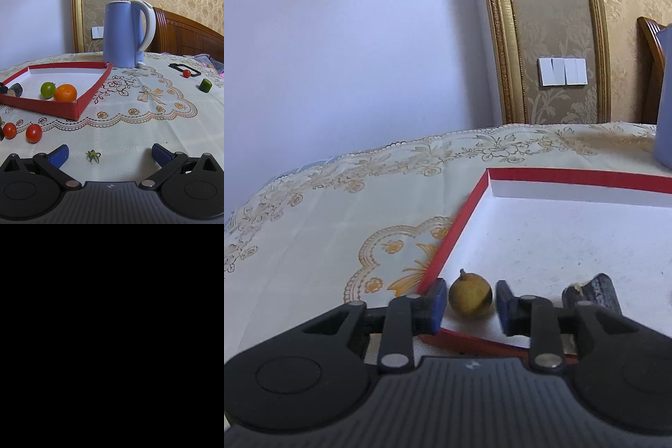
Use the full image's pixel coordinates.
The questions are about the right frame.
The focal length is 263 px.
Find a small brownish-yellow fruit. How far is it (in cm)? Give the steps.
Pixel: (471, 296)
Edges: (463, 317), (478, 275)
Span in pixels = sqrt((478 - 463)^2 + (317 - 275)^2) = 45 px
True span ≈ 2.9 cm
Distance = focal length * true span / span in pixels = 263 * 2.9 / 45 = 16.9 cm
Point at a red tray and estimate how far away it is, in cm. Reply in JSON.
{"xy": [613, 175], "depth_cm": 23.4}
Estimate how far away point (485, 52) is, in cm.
66.9
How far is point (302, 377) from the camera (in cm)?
4.6
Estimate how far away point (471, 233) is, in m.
0.228
